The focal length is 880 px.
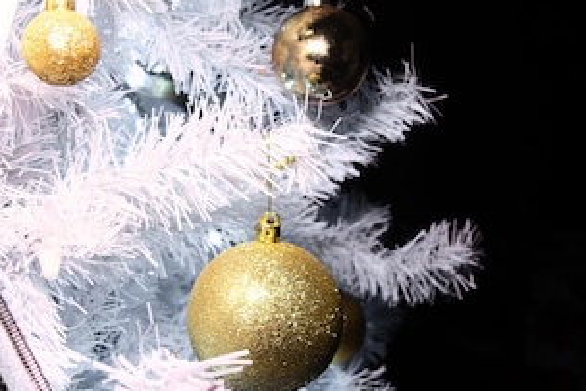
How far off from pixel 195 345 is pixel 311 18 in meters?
0.28

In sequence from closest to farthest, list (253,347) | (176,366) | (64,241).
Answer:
1. (176,366)
2. (64,241)
3. (253,347)

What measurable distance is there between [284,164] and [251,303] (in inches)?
4.0

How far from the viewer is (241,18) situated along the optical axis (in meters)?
0.81

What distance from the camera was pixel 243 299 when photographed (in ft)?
1.82

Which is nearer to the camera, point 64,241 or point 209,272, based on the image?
point 64,241

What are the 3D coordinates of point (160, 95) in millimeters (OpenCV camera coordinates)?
(-122, -92, 811)

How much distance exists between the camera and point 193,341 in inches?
22.8

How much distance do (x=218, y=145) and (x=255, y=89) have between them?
19 cm

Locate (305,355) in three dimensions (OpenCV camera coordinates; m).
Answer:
(0.01, 0.10, 0.56)

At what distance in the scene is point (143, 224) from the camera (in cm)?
54

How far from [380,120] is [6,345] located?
20.3 inches

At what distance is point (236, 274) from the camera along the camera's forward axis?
1.86 feet

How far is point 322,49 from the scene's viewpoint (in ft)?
2.27

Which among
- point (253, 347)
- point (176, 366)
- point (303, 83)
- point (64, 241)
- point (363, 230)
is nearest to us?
point (176, 366)

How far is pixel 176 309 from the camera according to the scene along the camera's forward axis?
2.51ft

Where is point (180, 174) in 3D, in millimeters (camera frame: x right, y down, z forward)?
(-67, -13, 520)

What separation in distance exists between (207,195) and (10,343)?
0.21m

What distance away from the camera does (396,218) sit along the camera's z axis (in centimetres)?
110

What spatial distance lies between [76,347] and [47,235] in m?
0.18

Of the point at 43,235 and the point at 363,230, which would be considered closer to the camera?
the point at 43,235

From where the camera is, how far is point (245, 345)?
0.55 m

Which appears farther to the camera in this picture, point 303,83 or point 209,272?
point 303,83
